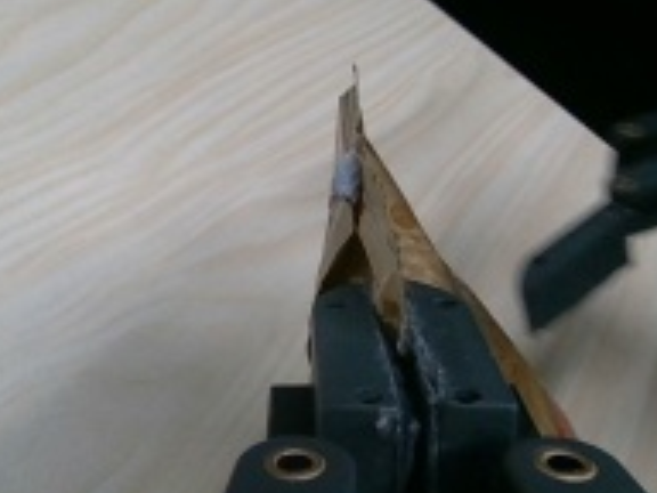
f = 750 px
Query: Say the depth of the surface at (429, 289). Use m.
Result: Approximately 0.110 metres.
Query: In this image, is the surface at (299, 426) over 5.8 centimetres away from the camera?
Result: yes
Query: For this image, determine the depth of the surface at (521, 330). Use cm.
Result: The camera is 28.2 centimetres from the surface at (521, 330).
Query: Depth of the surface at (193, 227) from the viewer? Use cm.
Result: That's 23.9 centimetres.
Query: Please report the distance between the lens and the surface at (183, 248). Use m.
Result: Depth: 0.231 metres.
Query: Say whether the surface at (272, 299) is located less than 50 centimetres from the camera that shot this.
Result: yes
